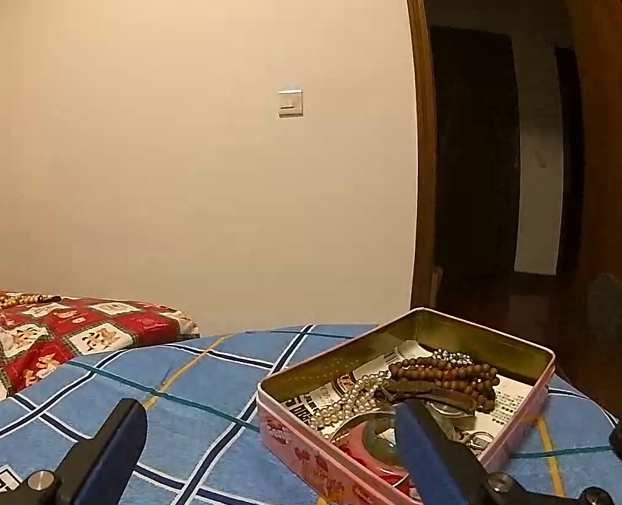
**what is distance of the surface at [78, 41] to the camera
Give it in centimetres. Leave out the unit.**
130.9

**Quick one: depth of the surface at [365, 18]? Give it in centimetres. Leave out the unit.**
117.6

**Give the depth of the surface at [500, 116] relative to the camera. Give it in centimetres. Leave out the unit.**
259.4

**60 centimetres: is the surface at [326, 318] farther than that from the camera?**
yes

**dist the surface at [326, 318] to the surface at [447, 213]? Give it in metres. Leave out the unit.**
1.797

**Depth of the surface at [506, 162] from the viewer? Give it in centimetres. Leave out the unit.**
266.0

